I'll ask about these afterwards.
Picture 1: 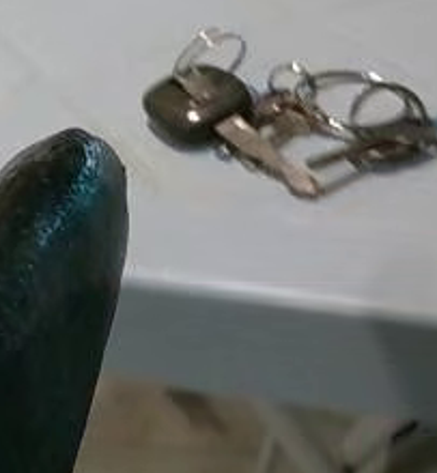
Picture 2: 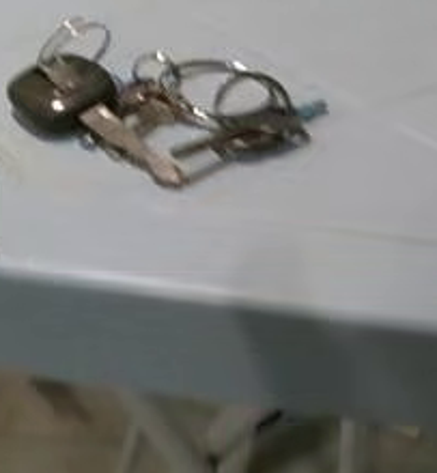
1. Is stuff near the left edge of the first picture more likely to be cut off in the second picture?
Yes
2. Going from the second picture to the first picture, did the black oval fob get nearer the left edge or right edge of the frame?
Right edge
